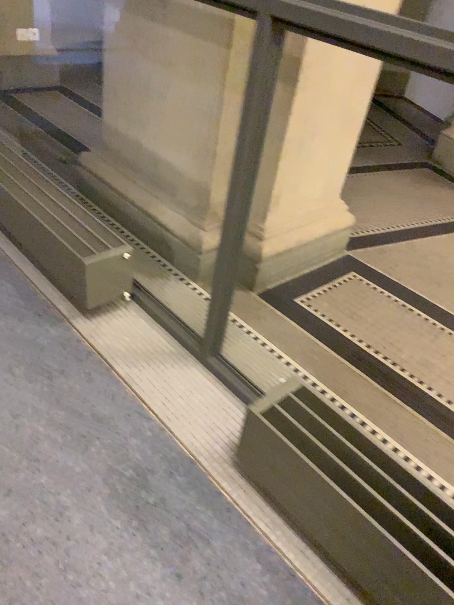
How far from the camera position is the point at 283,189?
6.87 ft

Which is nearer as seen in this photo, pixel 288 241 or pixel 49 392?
pixel 49 392

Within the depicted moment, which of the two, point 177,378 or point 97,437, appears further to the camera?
point 177,378

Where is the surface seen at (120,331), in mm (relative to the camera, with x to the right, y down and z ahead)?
(-398, 132, 1891)

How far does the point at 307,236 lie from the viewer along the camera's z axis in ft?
7.64

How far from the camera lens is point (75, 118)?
3701mm

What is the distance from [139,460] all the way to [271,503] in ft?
1.29

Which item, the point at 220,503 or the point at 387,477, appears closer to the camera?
the point at 387,477

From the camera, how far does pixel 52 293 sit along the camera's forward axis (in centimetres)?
199

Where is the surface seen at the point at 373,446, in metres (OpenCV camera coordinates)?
(0.38, 0.39, 1.28)

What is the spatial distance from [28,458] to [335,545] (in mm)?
851

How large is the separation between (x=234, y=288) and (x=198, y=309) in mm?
488

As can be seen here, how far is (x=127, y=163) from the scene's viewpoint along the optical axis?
2455mm

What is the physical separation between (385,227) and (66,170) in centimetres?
190

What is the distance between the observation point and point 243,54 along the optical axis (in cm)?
180

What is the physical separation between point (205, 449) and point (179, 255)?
103cm

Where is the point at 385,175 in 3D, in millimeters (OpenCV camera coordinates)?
(1170, -890, 3678)

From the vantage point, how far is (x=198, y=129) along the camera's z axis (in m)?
2.08

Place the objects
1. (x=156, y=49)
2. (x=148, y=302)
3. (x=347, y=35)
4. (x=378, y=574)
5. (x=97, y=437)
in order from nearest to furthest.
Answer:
(x=347, y=35) < (x=378, y=574) < (x=97, y=437) < (x=148, y=302) < (x=156, y=49)

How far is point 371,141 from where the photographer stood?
4211 millimetres

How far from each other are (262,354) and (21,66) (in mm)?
3377

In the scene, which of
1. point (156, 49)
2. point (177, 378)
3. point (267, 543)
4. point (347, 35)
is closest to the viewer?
point (347, 35)

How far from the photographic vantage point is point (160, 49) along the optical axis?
206 cm
